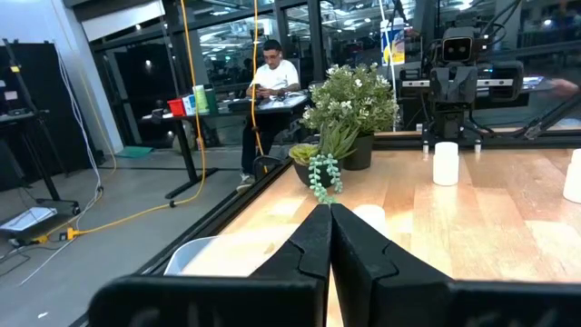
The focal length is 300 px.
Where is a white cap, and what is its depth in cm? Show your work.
Pixel: (447, 148)
Edges: (435, 148), (457, 148)
Size in pixels = 457 − 435 = 22 px
True size ≈ 3.6 cm
Distance = focal length × true size / size in pixels = 300 × 3.6 / 22 = 49.1 cm
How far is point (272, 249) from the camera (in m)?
0.414
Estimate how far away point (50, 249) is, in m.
2.237
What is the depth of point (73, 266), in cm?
197.0
